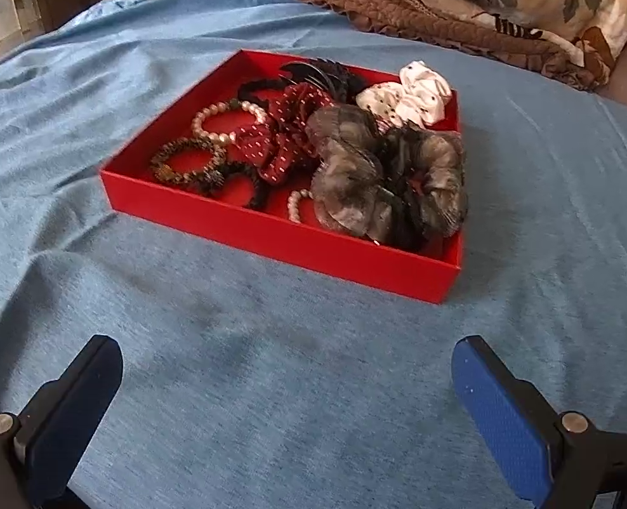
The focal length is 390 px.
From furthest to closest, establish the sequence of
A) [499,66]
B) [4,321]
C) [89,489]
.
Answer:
[499,66]
[4,321]
[89,489]

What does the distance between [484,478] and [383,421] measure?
0.063m

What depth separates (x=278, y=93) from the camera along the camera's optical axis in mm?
374

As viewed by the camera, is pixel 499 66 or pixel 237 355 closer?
pixel 237 355

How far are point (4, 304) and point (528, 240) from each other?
0.366m

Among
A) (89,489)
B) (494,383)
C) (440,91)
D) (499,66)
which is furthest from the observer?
(499,66)

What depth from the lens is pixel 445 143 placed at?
232mm

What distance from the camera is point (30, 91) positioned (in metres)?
0.375

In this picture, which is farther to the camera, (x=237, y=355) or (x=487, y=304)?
(x=487, y=304)

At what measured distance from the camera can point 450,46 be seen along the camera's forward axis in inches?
21.16

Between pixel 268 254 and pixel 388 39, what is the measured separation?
0.460 metres

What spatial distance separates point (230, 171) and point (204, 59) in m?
0.251

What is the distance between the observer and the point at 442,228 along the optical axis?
21.6cm

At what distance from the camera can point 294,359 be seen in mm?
196

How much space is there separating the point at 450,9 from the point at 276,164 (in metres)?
0.459

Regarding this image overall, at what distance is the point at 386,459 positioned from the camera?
0.549 feet

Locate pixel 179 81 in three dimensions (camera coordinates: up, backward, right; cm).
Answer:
(19.7, -39.6, -15.2)

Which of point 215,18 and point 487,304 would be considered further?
point 215,18

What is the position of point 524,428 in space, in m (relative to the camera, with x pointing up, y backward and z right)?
(-0.039, -0.070, 0.046)

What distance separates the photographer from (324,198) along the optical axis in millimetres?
220

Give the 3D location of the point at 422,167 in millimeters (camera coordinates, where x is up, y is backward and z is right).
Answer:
(53, -232, 69)

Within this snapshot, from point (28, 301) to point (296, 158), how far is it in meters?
0.204

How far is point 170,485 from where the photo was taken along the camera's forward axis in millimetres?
154
